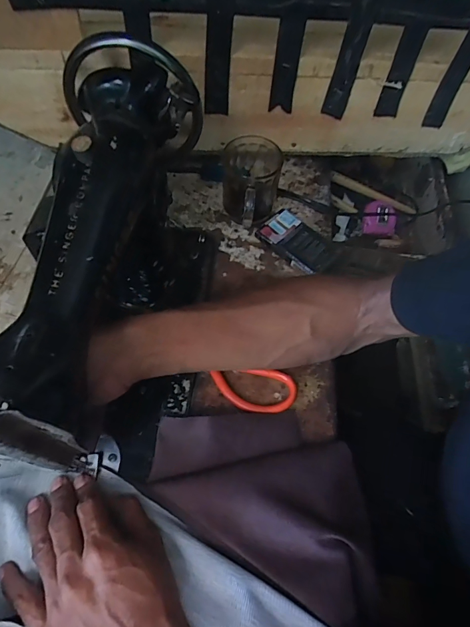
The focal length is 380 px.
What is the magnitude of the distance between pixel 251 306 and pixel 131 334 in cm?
10.9

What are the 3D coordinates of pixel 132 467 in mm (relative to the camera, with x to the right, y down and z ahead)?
(-98, 148, 367)

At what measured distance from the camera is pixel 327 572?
1.057 feet

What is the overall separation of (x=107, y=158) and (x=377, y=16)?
34.8cm

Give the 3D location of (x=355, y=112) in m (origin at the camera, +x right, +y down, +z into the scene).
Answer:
(0.159, -0.264, 0.504)

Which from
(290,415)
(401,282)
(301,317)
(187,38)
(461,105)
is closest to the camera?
(401,282)

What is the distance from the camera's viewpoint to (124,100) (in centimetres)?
33.5

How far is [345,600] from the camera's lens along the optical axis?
0.318m

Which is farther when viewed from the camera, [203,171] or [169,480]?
[203,171]

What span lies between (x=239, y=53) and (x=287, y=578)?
1.746 ft

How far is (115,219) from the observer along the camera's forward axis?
295mm

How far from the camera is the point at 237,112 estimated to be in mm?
490

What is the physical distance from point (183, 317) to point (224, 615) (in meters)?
0.235

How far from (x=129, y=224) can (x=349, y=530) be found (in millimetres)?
324

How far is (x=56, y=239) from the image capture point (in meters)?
0.272

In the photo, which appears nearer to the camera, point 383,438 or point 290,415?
point 290,415

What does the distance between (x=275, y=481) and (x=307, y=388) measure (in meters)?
0.105

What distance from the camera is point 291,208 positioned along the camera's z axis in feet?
1.735

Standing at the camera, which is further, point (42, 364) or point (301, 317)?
point (301, 317)

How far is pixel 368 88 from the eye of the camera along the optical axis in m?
0.479

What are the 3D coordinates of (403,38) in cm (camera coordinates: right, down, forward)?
(19.7, -32.2, 44.8)

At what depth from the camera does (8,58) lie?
0.418 metres

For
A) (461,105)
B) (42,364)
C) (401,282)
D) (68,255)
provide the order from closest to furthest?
1. (42,364)
2. (68,255)
3. (401,282)
4. (461,105)
